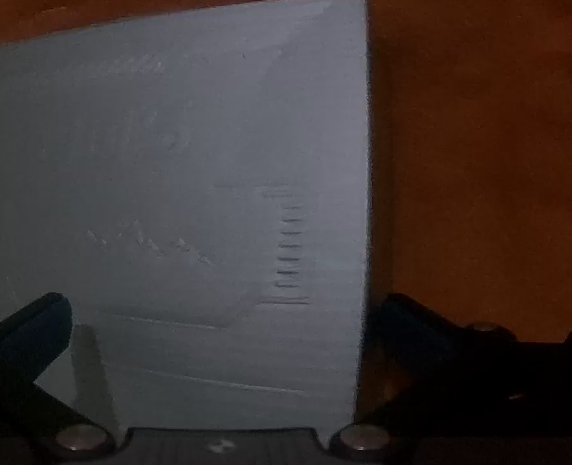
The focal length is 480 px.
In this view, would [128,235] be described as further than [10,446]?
Yes

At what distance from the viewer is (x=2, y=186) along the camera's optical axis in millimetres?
155

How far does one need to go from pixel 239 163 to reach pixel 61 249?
0.063m

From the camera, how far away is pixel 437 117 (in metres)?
0.205

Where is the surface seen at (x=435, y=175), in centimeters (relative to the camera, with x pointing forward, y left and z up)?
(20.0, -6.4, 2.3)

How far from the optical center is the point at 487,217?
0.192 meters

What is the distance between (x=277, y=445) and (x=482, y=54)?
0.208 meters

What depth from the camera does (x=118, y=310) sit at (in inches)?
5.19

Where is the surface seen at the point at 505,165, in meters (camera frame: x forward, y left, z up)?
(0.195, -0.097, 0.027)

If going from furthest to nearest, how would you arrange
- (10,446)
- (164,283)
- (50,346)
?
(164,283), (50,346), (10,446)

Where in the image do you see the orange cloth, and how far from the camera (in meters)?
[550,72], 0.199 meters

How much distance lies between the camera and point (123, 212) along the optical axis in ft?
0.462

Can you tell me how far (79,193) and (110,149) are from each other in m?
0.018

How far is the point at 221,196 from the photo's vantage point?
13.6 cm

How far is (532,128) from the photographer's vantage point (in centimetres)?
19.6

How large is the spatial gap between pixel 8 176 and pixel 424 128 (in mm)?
172

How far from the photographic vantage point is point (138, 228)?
0.454 feet

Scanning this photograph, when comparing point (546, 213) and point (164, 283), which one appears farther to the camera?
point (546, 213)
